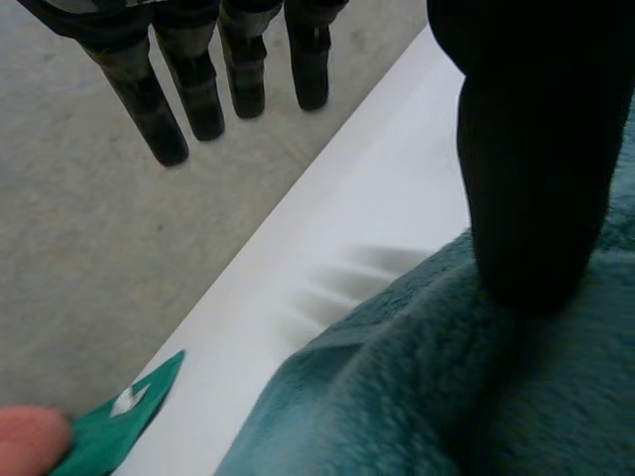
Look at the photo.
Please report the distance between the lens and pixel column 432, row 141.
313 millimetres
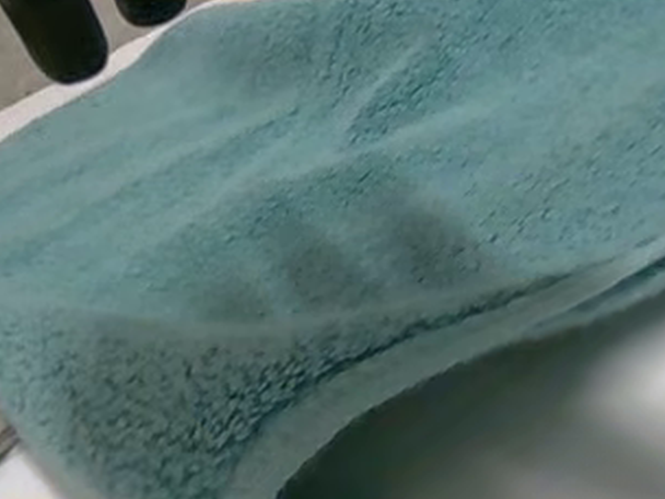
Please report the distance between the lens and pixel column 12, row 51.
622 millimetres
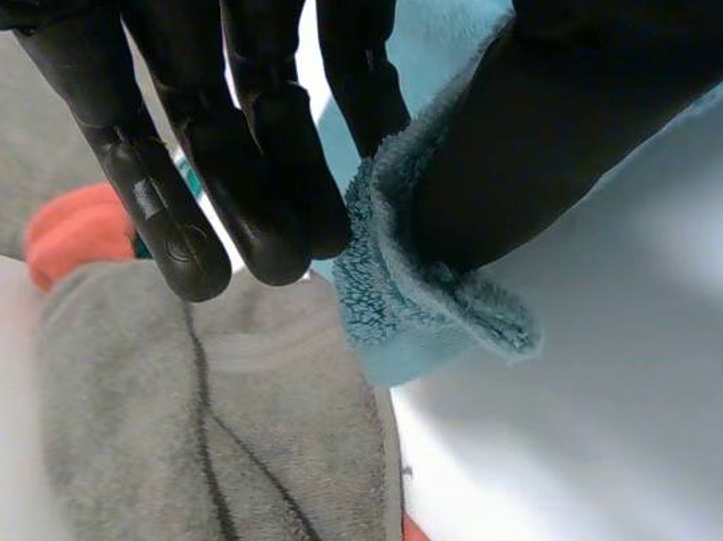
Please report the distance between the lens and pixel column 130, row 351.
354 millimetres
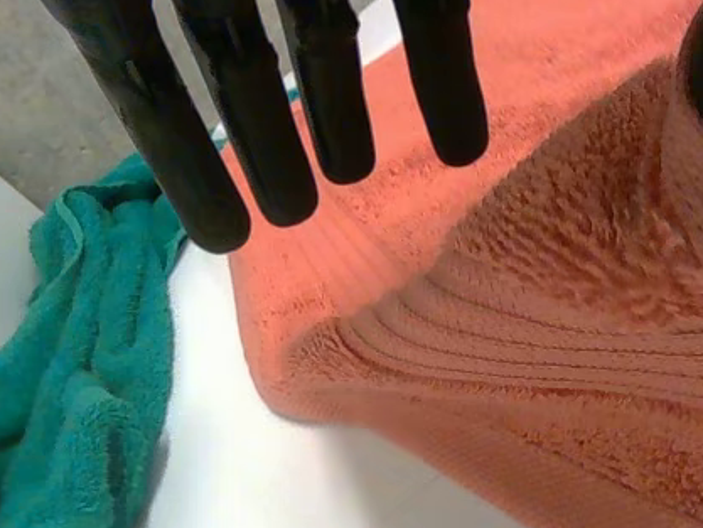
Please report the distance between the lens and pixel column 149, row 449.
248 millimetres
